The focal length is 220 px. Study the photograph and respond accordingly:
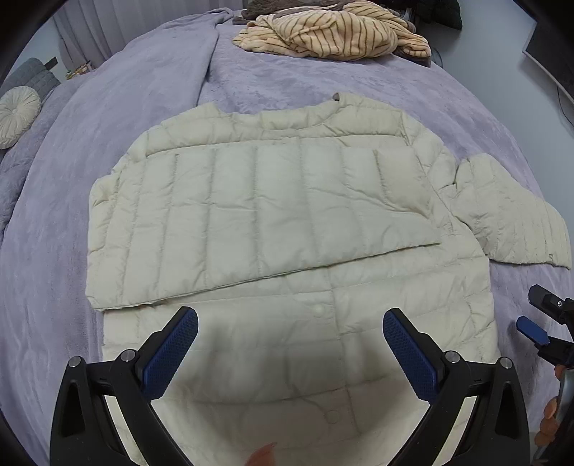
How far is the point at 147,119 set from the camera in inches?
10.21

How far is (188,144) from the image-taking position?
217mm

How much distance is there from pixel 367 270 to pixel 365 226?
42mm

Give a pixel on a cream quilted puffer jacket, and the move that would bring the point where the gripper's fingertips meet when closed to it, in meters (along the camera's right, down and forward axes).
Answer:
(272, 200), offset (-0.014, -0.073, 0.060)

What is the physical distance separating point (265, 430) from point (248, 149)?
0.253 m

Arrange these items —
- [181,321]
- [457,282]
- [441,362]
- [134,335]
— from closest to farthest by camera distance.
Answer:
[441,362] < [181,321] < [134,335] < [457,282]

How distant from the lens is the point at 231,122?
0.231 metres

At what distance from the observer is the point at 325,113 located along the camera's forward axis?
9.55 inches

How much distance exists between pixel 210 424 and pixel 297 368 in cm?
8.2

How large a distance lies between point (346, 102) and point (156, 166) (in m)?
0.240

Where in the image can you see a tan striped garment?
(333, 32)

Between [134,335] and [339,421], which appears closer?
[339,421]

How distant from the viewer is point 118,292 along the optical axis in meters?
0.153

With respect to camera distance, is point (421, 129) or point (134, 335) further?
point (421, 129)

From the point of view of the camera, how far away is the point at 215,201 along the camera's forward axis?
0.186 m

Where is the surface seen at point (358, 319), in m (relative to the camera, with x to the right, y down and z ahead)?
(0.055, 0.060, 0.162)

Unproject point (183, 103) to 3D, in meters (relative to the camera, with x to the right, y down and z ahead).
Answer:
(-0.169, -0.225, 0.270)

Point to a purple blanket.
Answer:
[107,143]

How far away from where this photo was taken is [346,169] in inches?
8.62

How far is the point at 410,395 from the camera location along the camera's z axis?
0.128m

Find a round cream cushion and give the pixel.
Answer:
[15,114]
